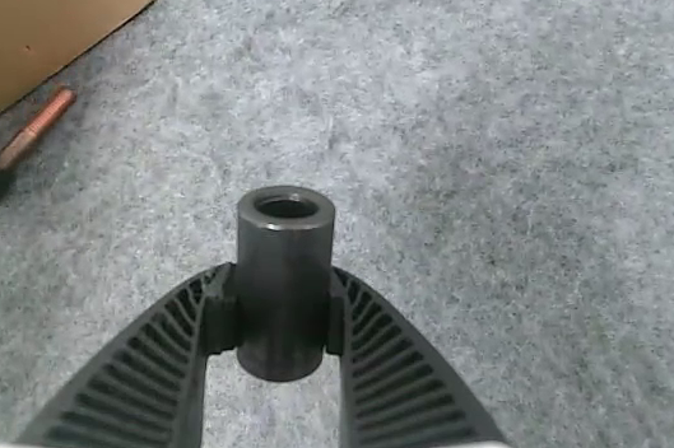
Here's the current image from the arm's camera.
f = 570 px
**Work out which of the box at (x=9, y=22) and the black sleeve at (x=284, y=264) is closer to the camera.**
the black sleeve

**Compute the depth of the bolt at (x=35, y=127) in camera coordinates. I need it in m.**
~0.287 meters

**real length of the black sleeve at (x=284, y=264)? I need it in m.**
~0.043 meters

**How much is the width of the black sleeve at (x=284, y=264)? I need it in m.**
~0.021 meters

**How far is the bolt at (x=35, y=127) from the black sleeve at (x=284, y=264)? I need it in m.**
~0.220 meters

